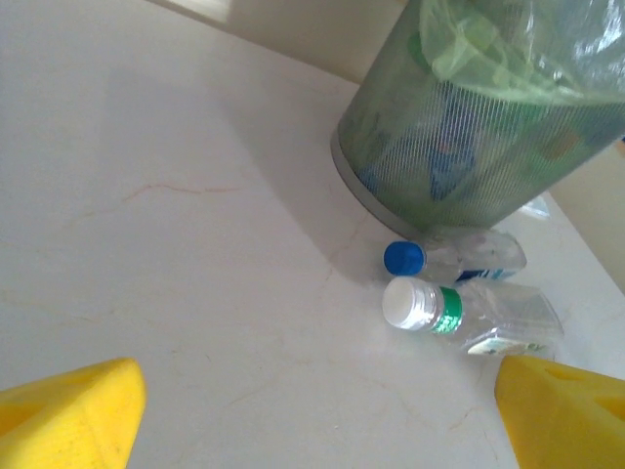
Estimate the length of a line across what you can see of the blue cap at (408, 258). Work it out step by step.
Real span ≈ 3.4 cm
Edges: (384, 258), (424, 258)
Apparent span = 424 - 384 = 40 px
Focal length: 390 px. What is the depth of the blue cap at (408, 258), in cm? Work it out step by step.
Distance = focal length * real span / apparent span = 390 * 3.4 / 40 = 33.1 cm
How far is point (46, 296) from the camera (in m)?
0.209
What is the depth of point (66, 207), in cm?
24.6
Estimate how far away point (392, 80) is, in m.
0.348
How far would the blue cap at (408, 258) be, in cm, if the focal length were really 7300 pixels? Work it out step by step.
Distance = focal length * real span / apparent span = 7300 * 3.4 / 40 = 620.5 cm
